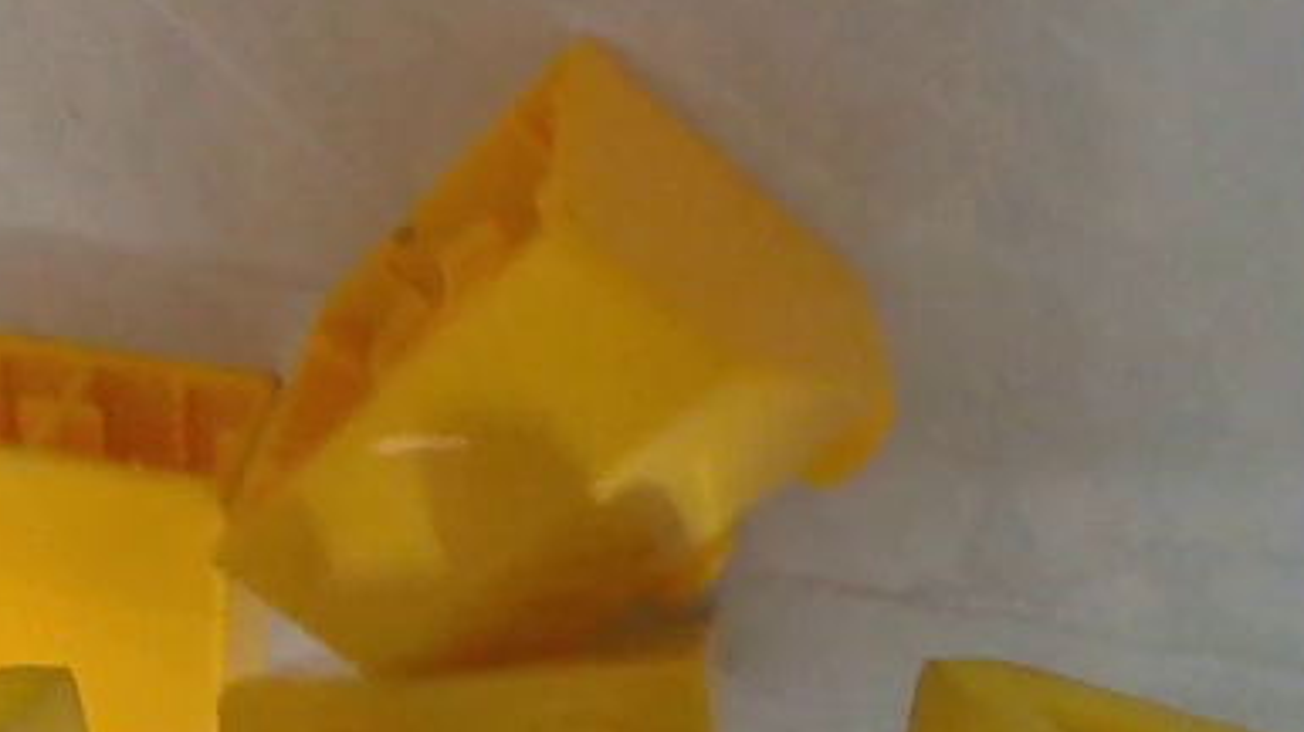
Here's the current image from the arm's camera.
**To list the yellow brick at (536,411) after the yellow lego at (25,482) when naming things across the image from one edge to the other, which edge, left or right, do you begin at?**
Left

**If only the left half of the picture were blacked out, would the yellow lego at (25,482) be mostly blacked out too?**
Yes

